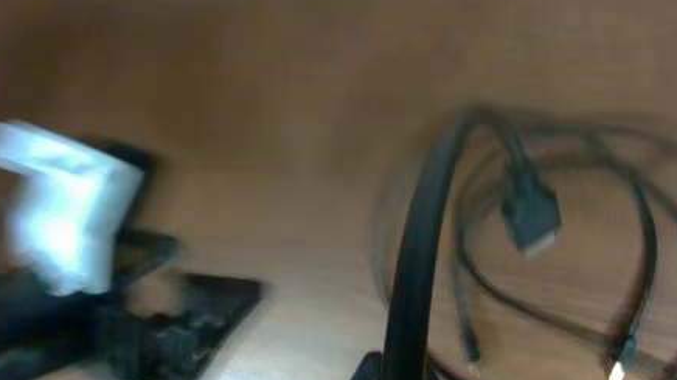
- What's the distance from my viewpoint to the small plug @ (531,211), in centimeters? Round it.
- It's about 34 centimeters away.
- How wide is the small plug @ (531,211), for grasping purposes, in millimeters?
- My estimate is 36 millimeters.
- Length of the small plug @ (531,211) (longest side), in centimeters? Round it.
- I'd say 5 centimeters.
